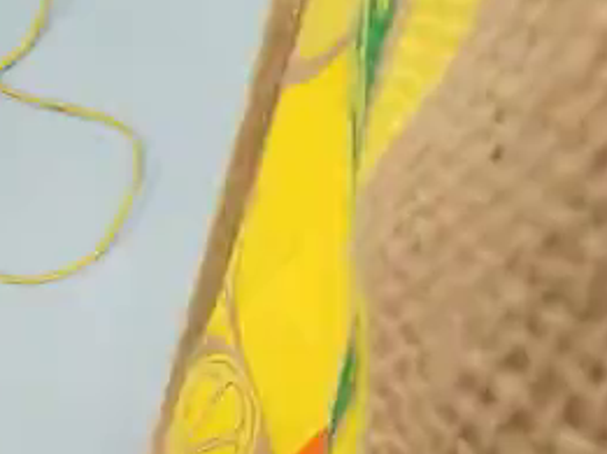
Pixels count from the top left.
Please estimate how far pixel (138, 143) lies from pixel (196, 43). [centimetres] 19.8 centimetres.
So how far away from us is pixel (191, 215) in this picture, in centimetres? 104.5 centimetres.
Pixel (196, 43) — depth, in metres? 1.081 metres.
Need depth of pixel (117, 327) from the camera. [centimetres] 104.5 centimetres.
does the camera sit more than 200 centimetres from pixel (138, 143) No.
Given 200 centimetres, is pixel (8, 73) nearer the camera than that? Yes.
